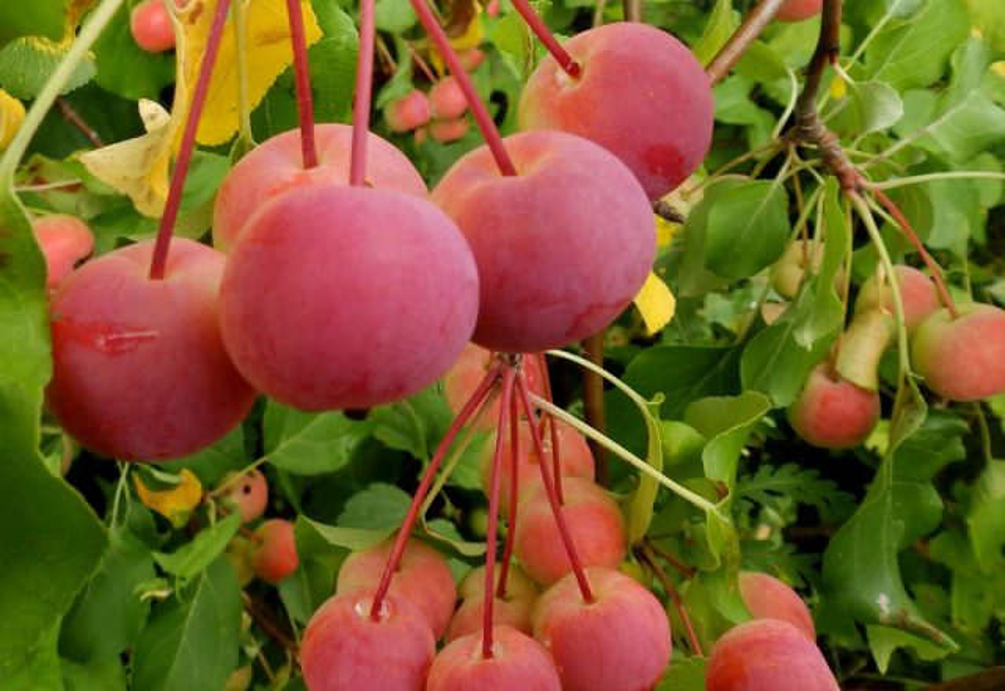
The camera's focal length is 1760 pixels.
how far away is the crabapple at x=346, y=296 from the camera in this shot
Answer in a sentence. I'd estimate 20.8 cm.
i wonder if the crabapple at x=346, y=296 is wider than 7 cm
Yes or no? no
what length is the apple stem at x=495, y=515
Answer in a sentence. I'd guess 5.1 cm.
the apple stem at x=495, y=515 or the yellow leaf at x=138, y=162 nearer to camera
Tell me briefly. Going with the yellow leaf.
Camera distance of the green leaf at x=109, y=603? Answer in a sentence. The green leaf at x=109, y=603 sits about 41.1 cm away.
